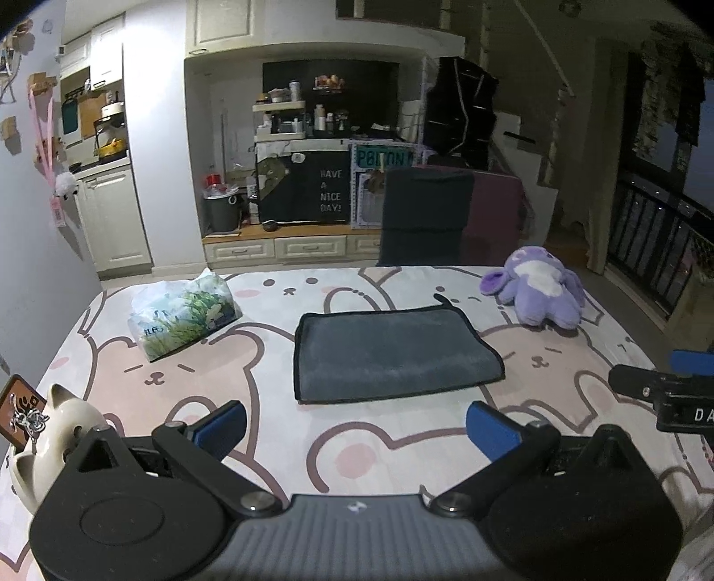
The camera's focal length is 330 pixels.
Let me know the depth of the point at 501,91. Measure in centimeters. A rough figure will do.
About 164 centimeters.

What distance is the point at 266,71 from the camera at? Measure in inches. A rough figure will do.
About 69 inches.

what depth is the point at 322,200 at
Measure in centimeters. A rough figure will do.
About 211 centimeters.

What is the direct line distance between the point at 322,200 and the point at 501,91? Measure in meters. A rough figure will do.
About 1.46 meters.

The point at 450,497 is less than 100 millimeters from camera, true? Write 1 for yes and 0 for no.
1

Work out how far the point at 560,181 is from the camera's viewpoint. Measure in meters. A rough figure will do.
About 2.30 meters.

